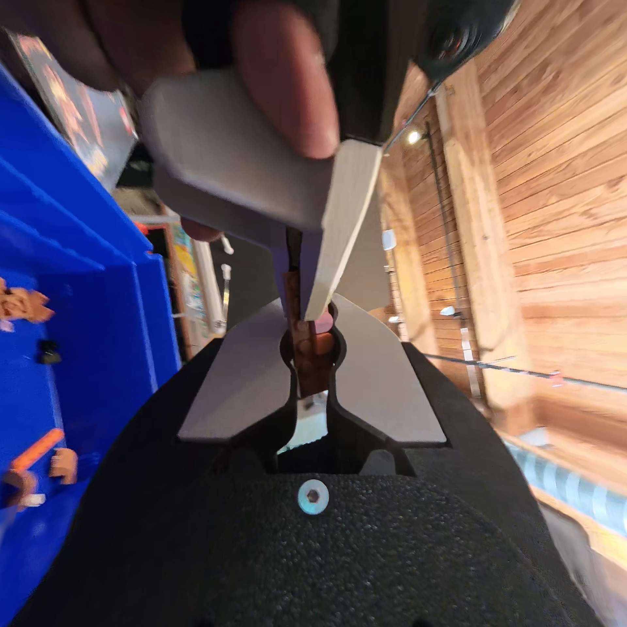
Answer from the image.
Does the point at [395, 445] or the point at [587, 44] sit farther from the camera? The point at [587, 44]
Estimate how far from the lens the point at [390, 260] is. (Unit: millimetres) 4291 millimetres
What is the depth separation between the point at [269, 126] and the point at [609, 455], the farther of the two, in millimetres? 1920 millimetres
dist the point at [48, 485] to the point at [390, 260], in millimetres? 4452 millimetres
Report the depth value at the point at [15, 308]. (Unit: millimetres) 193 millimetres
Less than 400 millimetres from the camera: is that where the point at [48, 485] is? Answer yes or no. Yes
